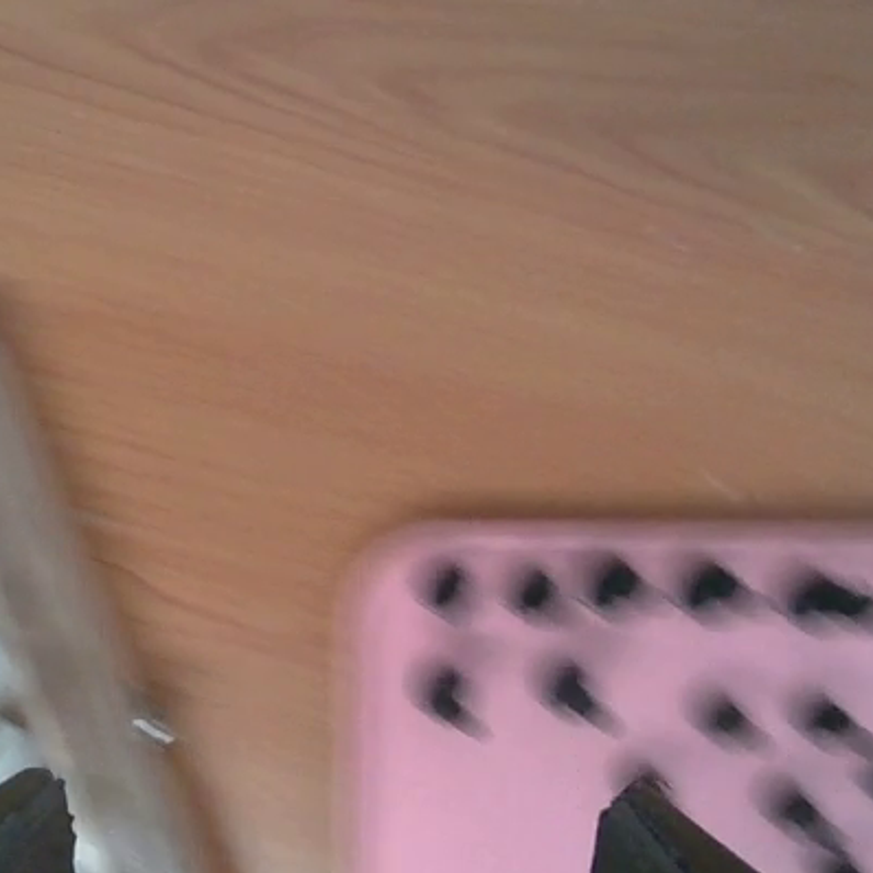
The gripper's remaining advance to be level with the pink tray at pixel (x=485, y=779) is 147 mm.
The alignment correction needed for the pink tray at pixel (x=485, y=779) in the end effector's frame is 47 mm to the right and 125 mm down.
